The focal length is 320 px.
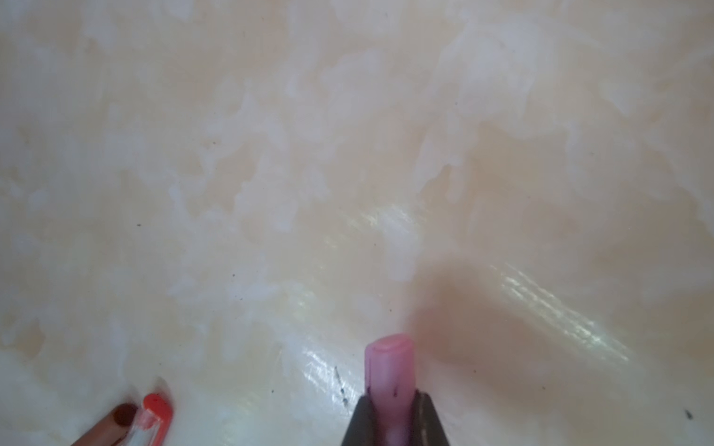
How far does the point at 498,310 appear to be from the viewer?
0.103 m

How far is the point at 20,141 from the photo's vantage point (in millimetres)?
167

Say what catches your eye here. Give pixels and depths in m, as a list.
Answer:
- stubby lilac plastic cap (388, 363): 0.091 m

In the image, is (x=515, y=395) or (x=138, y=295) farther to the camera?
(x=138, y=295)

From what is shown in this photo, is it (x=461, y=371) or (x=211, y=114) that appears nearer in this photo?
(x=461, y=371)

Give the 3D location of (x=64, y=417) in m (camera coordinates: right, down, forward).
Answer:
(-0.140, 0.089, 0.169)

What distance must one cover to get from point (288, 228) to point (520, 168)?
0.087 m

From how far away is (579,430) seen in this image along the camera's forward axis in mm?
97

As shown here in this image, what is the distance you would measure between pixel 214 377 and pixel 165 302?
0.122 ft

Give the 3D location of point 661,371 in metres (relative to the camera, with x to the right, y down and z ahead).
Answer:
(0.097, 0.044, 0.088)

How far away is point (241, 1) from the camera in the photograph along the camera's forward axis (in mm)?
128

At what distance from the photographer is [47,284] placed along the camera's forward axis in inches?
6.57

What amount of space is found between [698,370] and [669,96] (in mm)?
80

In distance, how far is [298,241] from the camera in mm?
125

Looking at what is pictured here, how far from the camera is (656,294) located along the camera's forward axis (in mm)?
88

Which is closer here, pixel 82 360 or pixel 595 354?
pixel 595 354

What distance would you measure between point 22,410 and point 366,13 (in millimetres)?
239

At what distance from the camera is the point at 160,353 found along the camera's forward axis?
149 millimetres
